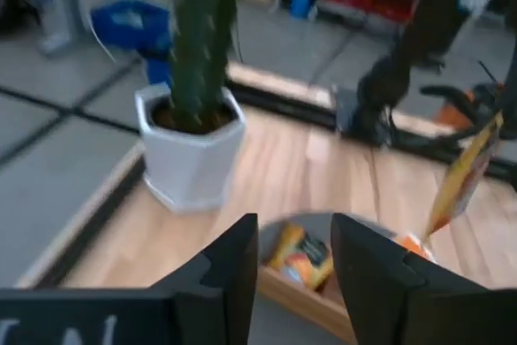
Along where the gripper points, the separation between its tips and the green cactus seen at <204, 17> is 22.9 cm.
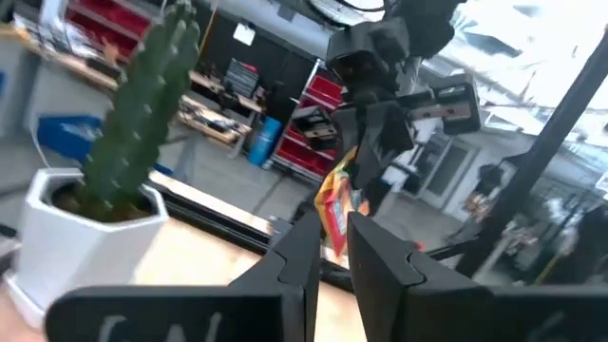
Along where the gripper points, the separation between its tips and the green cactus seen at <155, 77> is 21.6 cm.
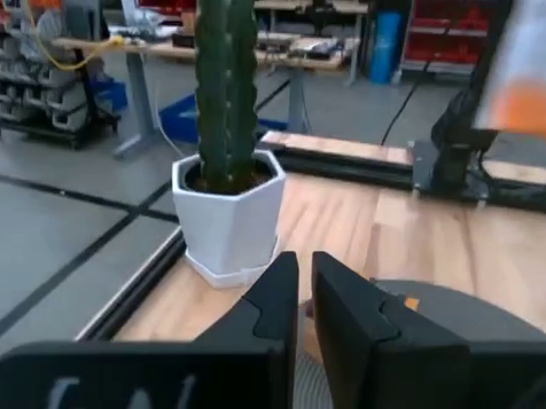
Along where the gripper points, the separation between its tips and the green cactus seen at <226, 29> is 27.2 cm.
